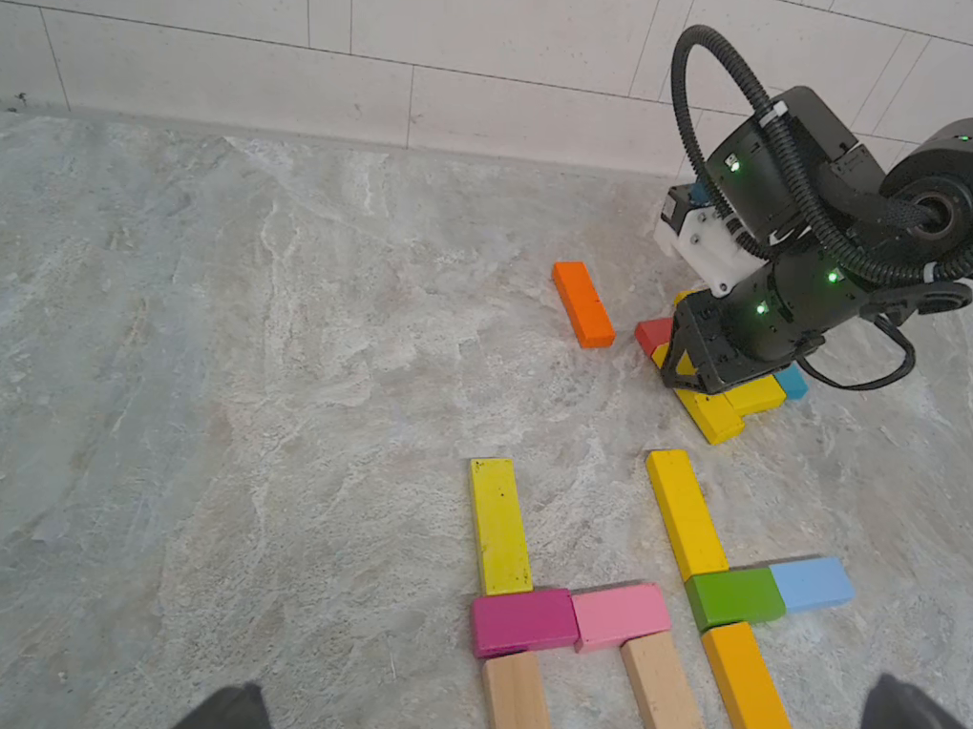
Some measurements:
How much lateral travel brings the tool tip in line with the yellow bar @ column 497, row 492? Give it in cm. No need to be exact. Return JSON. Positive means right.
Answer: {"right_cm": -5}
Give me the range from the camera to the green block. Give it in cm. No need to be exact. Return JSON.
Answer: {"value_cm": 41}
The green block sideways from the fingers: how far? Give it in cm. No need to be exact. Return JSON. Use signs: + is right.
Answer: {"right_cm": 11}
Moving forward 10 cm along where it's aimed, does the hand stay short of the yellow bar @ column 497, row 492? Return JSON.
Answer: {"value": true}
